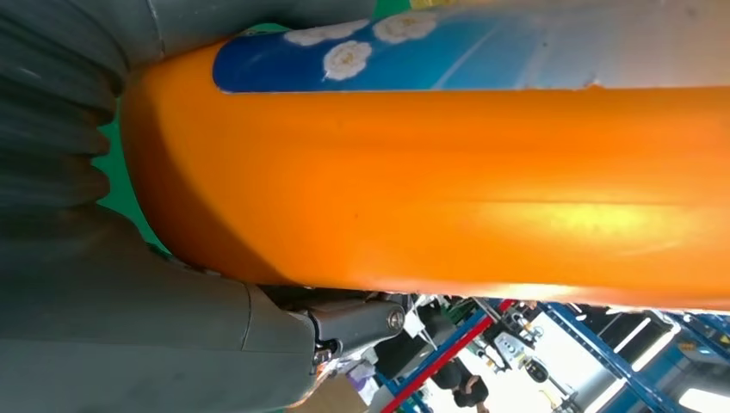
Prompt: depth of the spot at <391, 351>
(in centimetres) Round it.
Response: 100

